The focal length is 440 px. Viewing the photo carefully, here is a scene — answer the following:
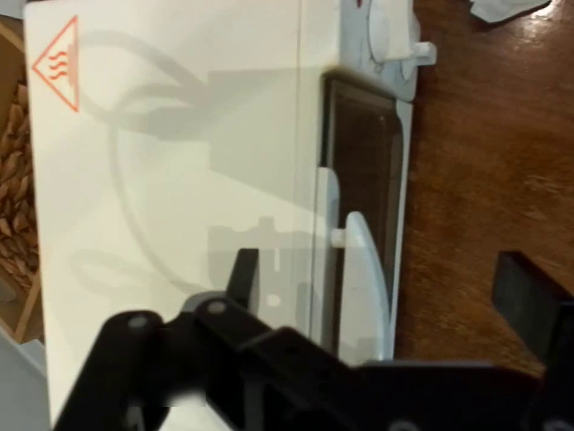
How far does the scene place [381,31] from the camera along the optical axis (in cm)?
22.3

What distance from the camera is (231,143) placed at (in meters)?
0.22

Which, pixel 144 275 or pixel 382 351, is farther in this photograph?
pixel 144 275

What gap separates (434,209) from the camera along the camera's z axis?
0.39 m

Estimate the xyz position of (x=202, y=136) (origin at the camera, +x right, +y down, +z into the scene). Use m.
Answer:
(-0.043, -0.041, 0.228)

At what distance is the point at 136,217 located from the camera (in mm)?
259

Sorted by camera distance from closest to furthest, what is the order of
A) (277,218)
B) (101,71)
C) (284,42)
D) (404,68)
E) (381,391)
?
(381,391), (284,42), (277,218), (101,71), (404,68)

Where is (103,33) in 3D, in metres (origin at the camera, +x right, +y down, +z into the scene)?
(-0.100, -0.099, 0.240)

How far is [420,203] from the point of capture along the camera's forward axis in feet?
1.28

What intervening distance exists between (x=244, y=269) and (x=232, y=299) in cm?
1.7

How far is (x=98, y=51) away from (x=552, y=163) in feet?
1.08

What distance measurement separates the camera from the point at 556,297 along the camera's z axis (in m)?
0.12

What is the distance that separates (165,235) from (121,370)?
0.17 m

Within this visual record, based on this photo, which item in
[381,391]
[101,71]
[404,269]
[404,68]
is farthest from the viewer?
[404,269]

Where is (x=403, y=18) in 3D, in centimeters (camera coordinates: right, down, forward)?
(5.8, -9.9, 22.0)

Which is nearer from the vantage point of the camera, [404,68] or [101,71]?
[101,71]

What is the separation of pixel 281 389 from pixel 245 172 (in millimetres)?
149

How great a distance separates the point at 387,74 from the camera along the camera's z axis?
0.886 ft

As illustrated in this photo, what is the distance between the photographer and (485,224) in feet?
1.21

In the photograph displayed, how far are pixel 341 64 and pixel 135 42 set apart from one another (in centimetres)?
11.3

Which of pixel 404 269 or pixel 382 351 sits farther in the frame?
pixel 404 269

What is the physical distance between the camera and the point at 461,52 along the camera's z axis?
1.171 feet

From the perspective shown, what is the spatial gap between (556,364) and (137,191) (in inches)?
8.77
